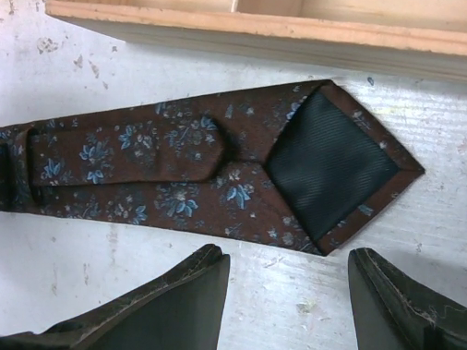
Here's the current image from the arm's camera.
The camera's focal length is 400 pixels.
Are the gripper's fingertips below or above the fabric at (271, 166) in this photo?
below

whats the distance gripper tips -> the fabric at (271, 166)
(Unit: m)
about 0.055 metres

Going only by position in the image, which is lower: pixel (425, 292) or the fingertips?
pixel (425, 292)

